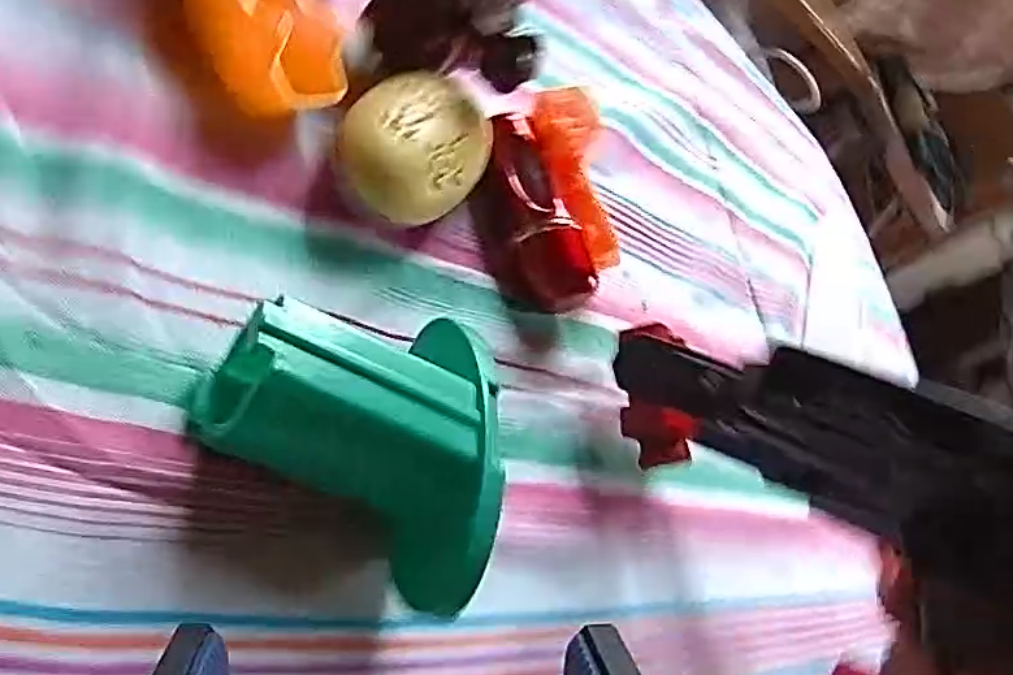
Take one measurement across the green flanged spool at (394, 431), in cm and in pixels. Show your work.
True size: about 6.2 cm
Opposite edges: (248, 319), (500, 513)
Apparent size = sqrt((500 - 248)^2 + (513 - 319)^2) = 318 px
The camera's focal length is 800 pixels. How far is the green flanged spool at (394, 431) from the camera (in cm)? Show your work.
Distance = focal length * true size / apparent size = 800 * 6.2 / 318 = 15.6 cm
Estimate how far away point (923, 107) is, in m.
1.330
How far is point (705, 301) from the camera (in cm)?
35.0
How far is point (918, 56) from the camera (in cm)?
131.4
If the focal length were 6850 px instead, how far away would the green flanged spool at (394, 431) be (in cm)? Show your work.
Distance = focal length * true size / apparent size = 6850 * 6.2 / 318 = 133.6 cm
